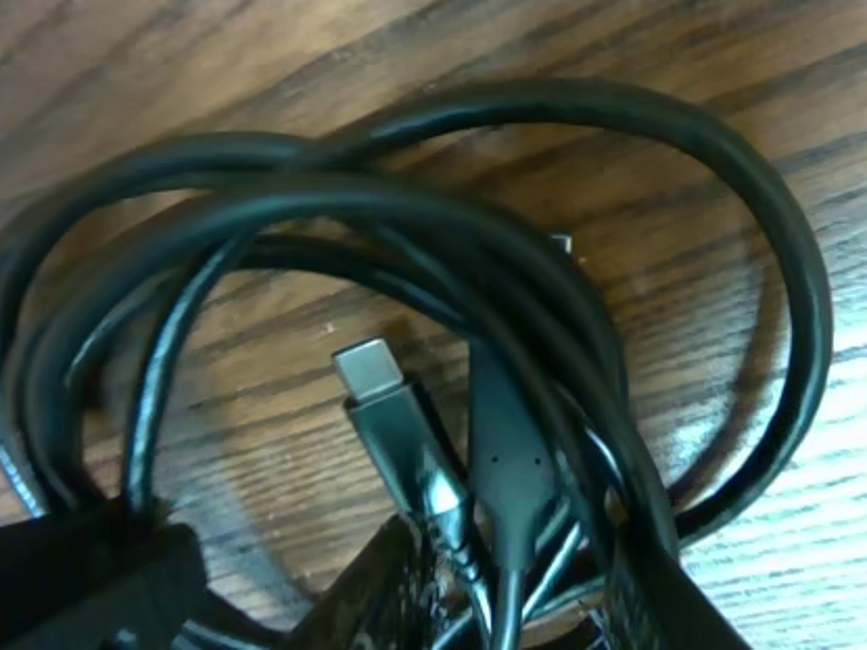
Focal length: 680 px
Give the end-effector-frame move to the silver-tipped plug at pixel (366, 375), all three parts. Measure in cm. Answer in a sentence.

To bring the fingertips to the silver-tipped plug at pixel (366, 375), the gripper must move 2.2 cm to the left, 2.4 cm up and 0.8 cm forward.

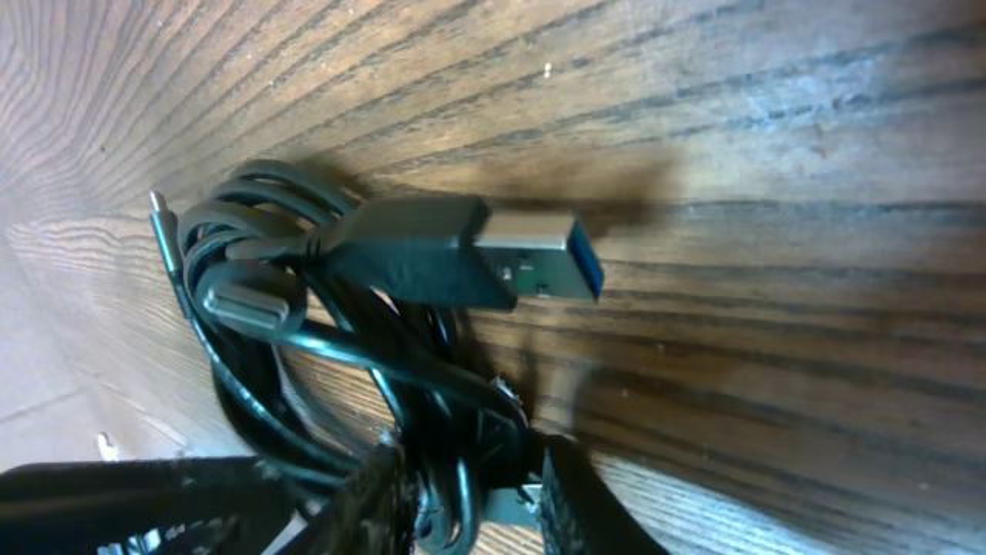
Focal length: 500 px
Give the end-effector-frame move to the flat rectangular USB plug at pixel (530, 265), all three parts. Measure in cm. Answer in a sentence.

To bring the fingertips to the flat rectangular USB plug at pixel (530, 265), the gripper must move 0.6 cm to the right, 4.1 cm up and 0.4 cm back.

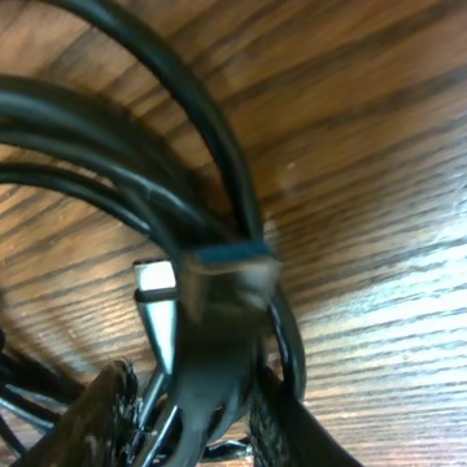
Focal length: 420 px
Give the end-effector-frame move to the black plug at pixel (223, 297), all three parts. Measure in cm. Answer in a sentence.

To bring the fingertips to the black plug at pixel (223, 297), the gripper must move 0.4 cm to the right, 3.0 cm up and 0.9 cm back.

